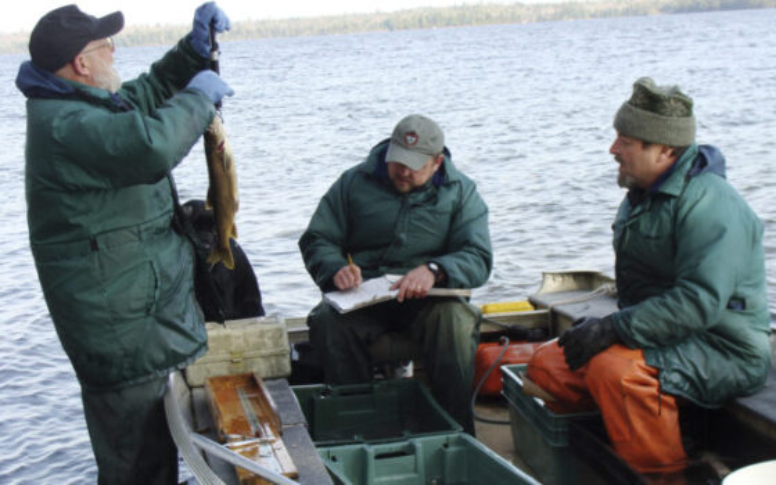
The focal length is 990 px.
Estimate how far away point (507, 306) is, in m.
5.523
